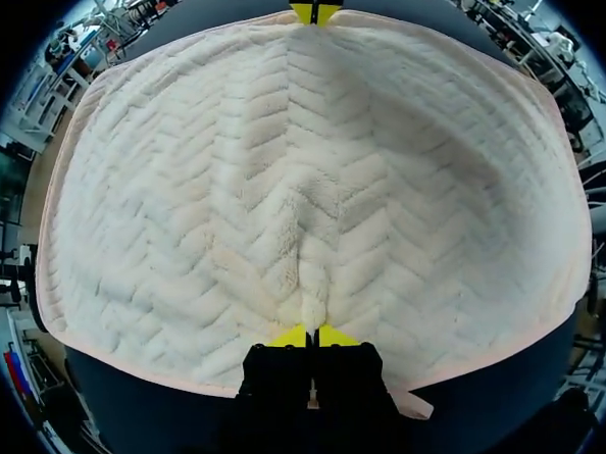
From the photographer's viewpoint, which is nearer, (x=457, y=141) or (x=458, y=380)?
(x=458, y=380)

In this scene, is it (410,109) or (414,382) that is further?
(410,109)

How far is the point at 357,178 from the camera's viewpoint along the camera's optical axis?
0.11 m

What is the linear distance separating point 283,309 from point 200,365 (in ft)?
0.21

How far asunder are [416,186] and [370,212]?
0.112ft

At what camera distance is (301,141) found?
11.6 cm

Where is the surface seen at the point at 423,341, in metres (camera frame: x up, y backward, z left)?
(-0.064, -0.097, -0.069)

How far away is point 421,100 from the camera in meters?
0.12

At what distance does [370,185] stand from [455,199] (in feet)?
0.19

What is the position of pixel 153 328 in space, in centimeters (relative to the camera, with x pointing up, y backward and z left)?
(-6.1, -10.1, 9.5)

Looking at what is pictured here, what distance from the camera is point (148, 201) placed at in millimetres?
110

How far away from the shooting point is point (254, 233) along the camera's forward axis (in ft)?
0.36

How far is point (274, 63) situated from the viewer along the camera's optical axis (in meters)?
0.12

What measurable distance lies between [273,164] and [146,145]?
3.95 inches

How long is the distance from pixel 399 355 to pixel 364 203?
8.7cm

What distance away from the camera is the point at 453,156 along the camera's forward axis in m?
0.11

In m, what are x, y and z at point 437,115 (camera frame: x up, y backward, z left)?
(0.082, -0.118, -0.095)

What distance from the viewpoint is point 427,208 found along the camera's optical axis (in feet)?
0.36

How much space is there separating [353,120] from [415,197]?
0.191 feet

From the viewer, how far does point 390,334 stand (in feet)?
0.32
